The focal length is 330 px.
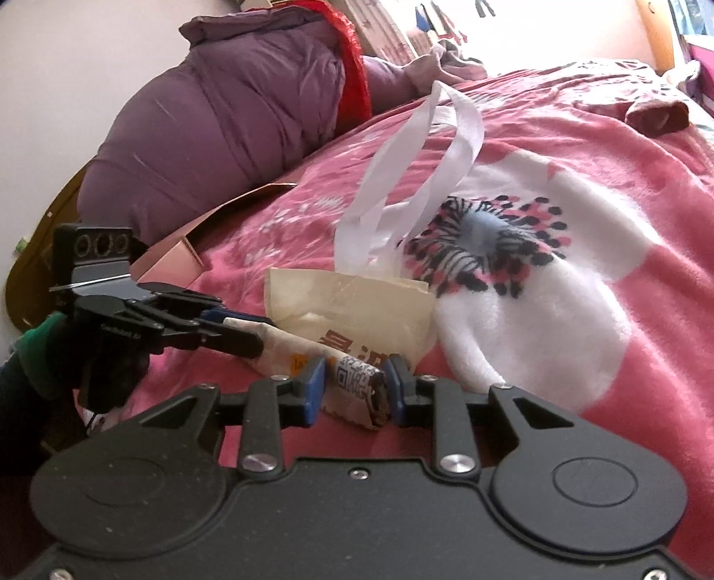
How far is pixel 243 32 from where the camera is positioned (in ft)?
2.17

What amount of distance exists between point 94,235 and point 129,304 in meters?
0.07

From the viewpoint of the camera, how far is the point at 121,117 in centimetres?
59.6

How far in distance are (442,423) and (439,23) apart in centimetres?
333.5

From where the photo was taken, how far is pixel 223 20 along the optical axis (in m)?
0.61

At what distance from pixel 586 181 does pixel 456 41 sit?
10.326 feet

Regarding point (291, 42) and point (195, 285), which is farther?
point (291, 42)

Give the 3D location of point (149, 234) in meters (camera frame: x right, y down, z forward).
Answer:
(-0.472, -0.126, 0.650)

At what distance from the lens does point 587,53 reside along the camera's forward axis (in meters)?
1.86

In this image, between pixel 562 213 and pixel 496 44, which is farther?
pixel 496 44

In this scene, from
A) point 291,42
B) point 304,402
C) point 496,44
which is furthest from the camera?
point 496,44

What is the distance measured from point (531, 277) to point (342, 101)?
80.8cm

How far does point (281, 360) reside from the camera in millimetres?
183

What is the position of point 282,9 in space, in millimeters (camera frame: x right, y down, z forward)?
(-207, -774, 664)

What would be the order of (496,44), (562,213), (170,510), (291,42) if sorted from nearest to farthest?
(170,510)
(562,213)
(291,42)
(496,44)

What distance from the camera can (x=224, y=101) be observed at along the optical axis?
642 mm

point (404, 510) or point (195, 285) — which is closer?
point (404, 510)

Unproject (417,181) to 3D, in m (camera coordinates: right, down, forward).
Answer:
(0.059, -0.107, 0.315)

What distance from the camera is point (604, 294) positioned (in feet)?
0.38

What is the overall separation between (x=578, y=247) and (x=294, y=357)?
16.1 centimetres

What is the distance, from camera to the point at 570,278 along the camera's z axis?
130 millimetres

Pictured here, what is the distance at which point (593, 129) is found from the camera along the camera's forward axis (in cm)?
21.8

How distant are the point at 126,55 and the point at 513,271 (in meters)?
2.39
